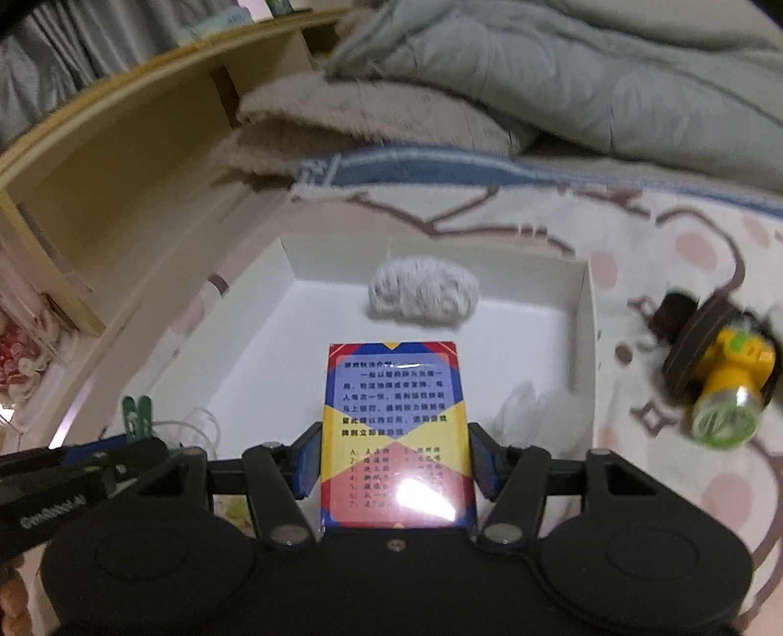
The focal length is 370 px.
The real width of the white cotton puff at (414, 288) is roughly 0.05m.
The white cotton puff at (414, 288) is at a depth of 0.26m.
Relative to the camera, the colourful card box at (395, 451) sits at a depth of 0.12m.
